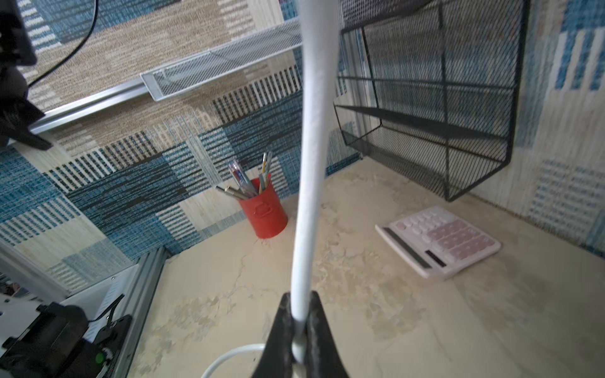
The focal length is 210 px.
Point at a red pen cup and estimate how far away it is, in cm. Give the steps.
Pixel: (263, 209)
Endpoints: (247, 217), (279, 201)
Apparent size = √((279 - 247)² + (217 - 201)²) = 36 px
True size ≈ 8.4 cm
Distance from the camera = focal length · true size / apparent size = 210 · 8.4 / 36 = 49.0 cm
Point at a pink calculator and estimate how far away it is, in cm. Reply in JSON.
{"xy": [433, 239], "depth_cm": 35.0}
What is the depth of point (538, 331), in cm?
24.2
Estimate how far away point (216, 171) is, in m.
0.633
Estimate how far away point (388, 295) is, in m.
0.328
